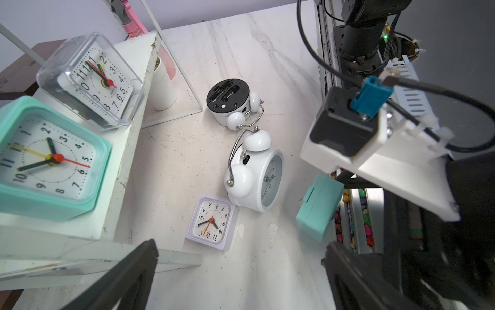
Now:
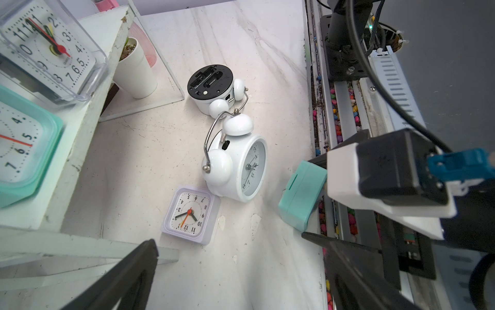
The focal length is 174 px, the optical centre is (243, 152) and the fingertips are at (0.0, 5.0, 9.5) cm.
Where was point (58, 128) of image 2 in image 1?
[108, 150]
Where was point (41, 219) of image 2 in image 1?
[101, 230]
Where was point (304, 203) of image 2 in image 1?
[321, 214]
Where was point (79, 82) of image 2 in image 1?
[122, 107]
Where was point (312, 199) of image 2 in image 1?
[328, 211]
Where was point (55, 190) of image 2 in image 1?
[109, 205]
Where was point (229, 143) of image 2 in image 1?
[249, 157]
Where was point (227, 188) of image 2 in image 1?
[247, 200]
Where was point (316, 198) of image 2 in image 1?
[333, 210]
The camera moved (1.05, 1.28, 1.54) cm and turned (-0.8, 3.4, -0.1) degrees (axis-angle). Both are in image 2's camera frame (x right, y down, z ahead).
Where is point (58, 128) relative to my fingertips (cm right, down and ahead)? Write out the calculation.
Same point in image 1: (108, 150)
Lens distortion: small
With the camera's turn undone = (108, 150) rotated by (0.8, -3.4, 0.1) degrees = (91, 147)
Parallax in x = 91 - 58 = 33 px
Pixels from centre = 91 - 243 = -152 px
Depth = (focal length * move right - pixels from centre * move ahead) / parallax = (174 * 1.05 - (-152) * 1.54) / 33 = (182.7 - (-234.08)) / 33 = 416.78 / 33 = 12.6 cm
Right of the camera = (x - centre x) * depth / focal length = (58 - 243) * 12.6 / 174 = -13.4 cm
Down from the camera = (y - centre y) * depth / focal length = (128 - 152) * 12.6 / 174 = -1.7 cm
Offset = (right, down, depth) - fingertips = (-13.4, -1.7, 12.6) - (0.0, 5.0, 9.5) = (-13.4, -6.7, 3.1) cm
Between the fingers? no
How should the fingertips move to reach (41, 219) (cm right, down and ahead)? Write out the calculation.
Same point in image 1: (101, 230)
Lens distortion: small
With the camera's turn undone = (101, 230) rotated by (0.8, -3.4, 0.1) degrees = (84, 231)
Parallax in x = 84 - 41 = 43 px
Pixels from centre = 84 - 243 = -159 px
Depth = (focal length * move right - pixels from centre * move ahead) / parallax = (174 * 1.05 - (-159) * 1.54) / 43 = (182.7 - (-244.86)) / 43 = 427.56 / 43 = 9.9 cm
Right of the camera: about -11.5 cm
Down from the camera: about 3.6 cm
Offset = (right, down, depth) - fingertips = (-11.5, 3.6, 9.9) - (0.0, 5.0, 9.5) = (-11.5, -1.4, 0.4) cm
Between the fingers? no
